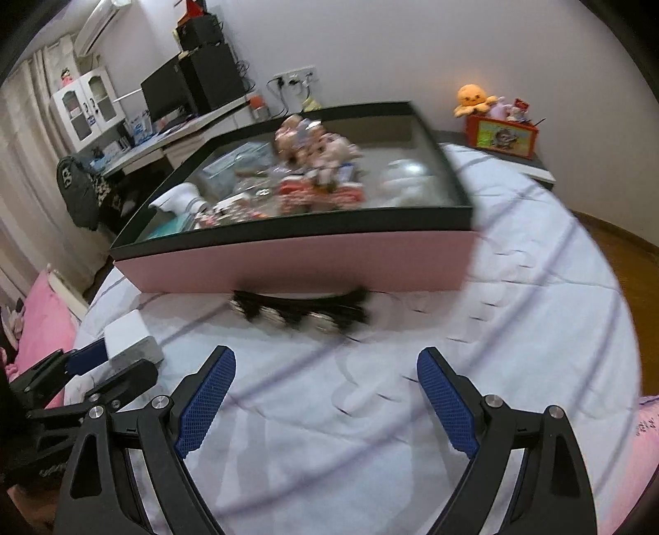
How far back from pixel (387,496) is pixel (315,280) along the optical axis (mm)? Answer: roughly 68 mm
Depth reading at pixel (205,382) (mm)? Answer: roughly 82 mm
How far off is pixel (363,272) from whoever took this picture (mm)? Answer: roughly 136 mm
What's the camera-distance offset of pixel (516,339) beyond pixel (437,401) (mm)? Answer: roughly 22 mm
How much distance lies between pixel (387,496) and pixel (205,382), point to point (mm)? Answer: roughly 93 mm
Check whether the distance from the camera to pixel (249,119) exceeds 610 mm. Return a boolean. Answer: true
How distant is pixel (516,339) from pixel (437,401) (mm)? Answer: roughly 67 mm
